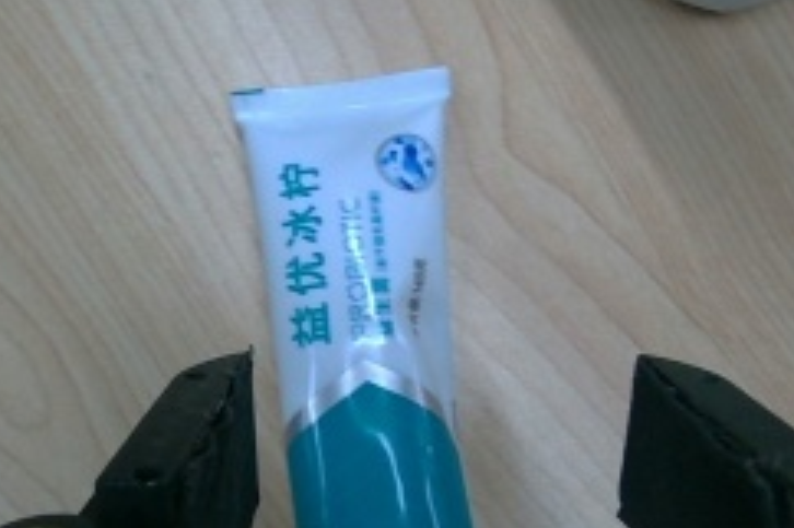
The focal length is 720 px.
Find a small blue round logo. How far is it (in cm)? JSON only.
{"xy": [408, 159], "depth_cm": 14.3}
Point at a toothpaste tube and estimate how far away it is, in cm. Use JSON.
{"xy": [342, 139], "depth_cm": 14.4}
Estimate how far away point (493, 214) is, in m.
0.159
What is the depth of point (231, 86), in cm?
15.8
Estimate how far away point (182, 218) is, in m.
0.154
